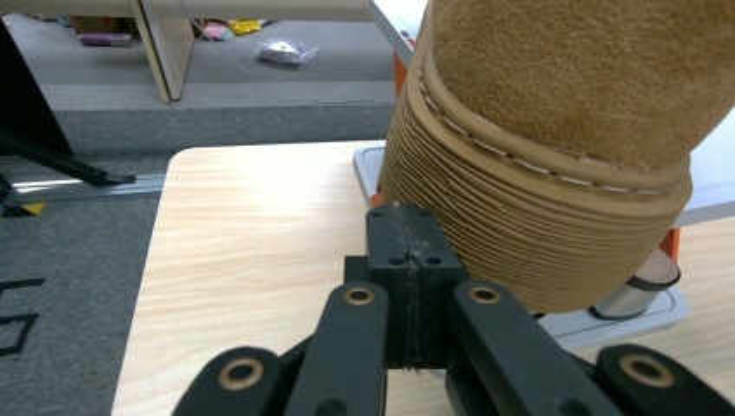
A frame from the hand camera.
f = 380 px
The photo places the spot at (637, 292) at a depth of 28cm.
The photo places the spot at (370, 99) at a depth of 171cm.
The photo places the spot at (328, 73) at a depth of 183cm.
